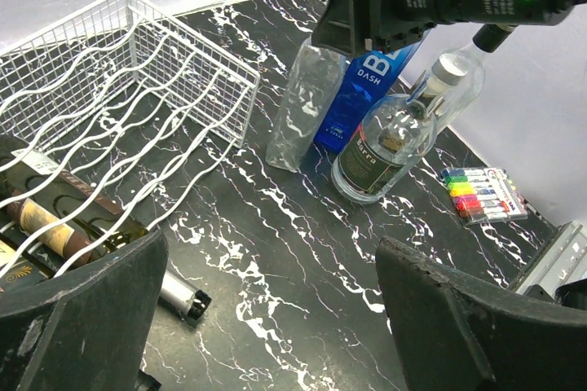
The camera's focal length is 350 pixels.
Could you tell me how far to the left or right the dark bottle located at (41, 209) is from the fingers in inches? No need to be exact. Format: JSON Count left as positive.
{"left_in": 9}
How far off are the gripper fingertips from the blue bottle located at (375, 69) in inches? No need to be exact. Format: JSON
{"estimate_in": 14}
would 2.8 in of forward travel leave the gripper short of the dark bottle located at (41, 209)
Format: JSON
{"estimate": true}
